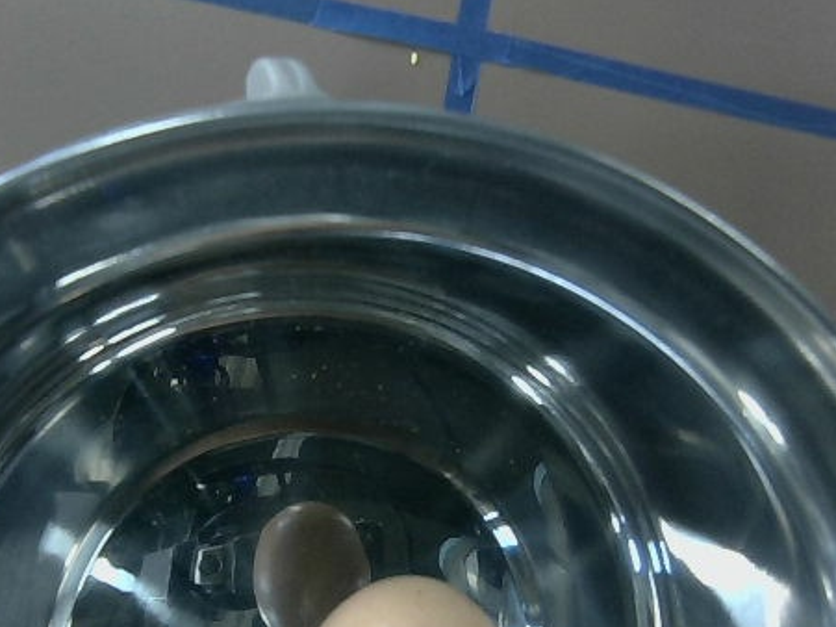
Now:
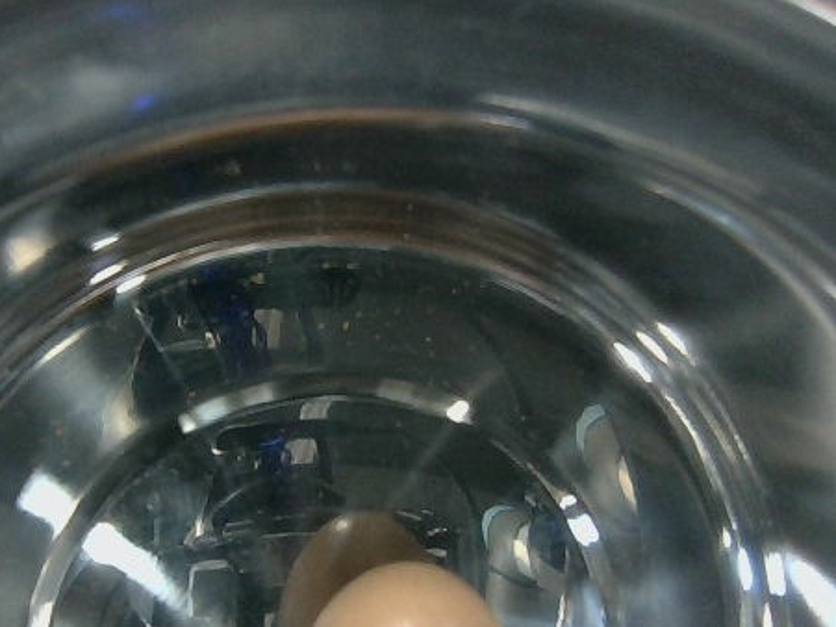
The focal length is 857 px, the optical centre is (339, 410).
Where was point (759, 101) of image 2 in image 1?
[596, 224]
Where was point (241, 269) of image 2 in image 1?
[226, 334]
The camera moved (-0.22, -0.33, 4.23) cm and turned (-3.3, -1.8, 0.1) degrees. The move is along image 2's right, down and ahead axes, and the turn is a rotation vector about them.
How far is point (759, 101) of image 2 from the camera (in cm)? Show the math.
Match in image 1: (596, 224)
Lens distortion: small
Without the rotation = (596, 224) rotated by (3.3, 1.8, -0.1) degrees = (629, 169)
Disparity in x = 629 - 759 = -130 px
Pixels from centre = 629 - 339 = 290 px
Depth = (focal length * move right - pixels from centre * move ahead) / disparity = (857 * (-0.22) - 290 * 4.23) / (-130) = (-188.54 - 1226.7) / (-130) = -1415.24 / (-130) = 10.9 cm
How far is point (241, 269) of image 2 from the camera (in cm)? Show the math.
Match in image 1: (226, 334)
Lens distortion: small
Without the rotation = (226, 334) rotated by (3.3, 1.8, -0.1) degrees = (252, 284)
Disparity in y = 284 - 269 = 15 px
Pixels from centre = 284 - 410 = -126 px
Depth = (focal length * move down - pixels from centre * move ahead) / disparity = (857 * (-0.33) - (-126) * 4.23) / 15 = (-282.81 - (-532.98)) / 15 = 250.17 / 15 = 16.7 cm
